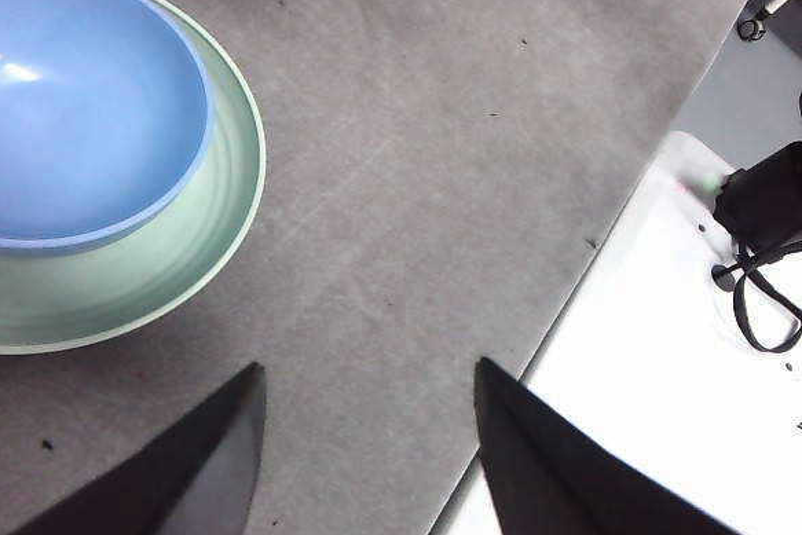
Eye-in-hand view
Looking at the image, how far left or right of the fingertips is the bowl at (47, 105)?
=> Left by 5.8 in.
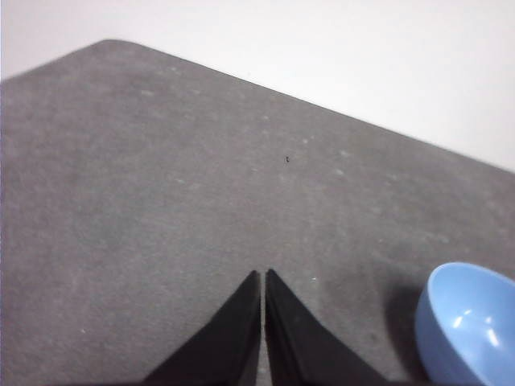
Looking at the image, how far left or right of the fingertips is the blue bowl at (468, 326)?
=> Right by 6.6 in.
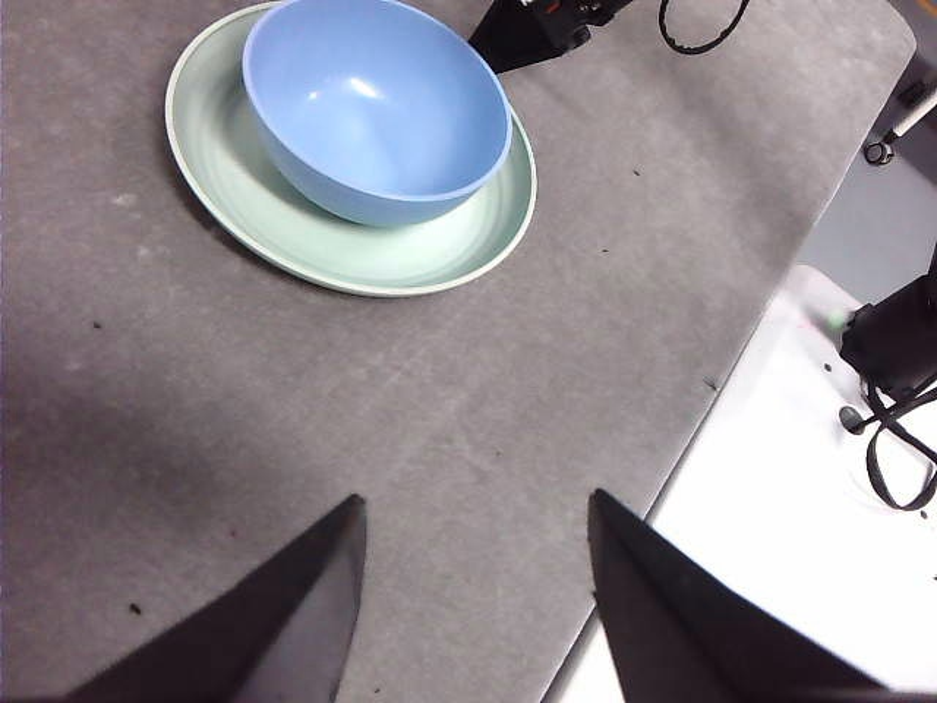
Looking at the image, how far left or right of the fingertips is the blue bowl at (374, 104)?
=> Left by 2.5 in.
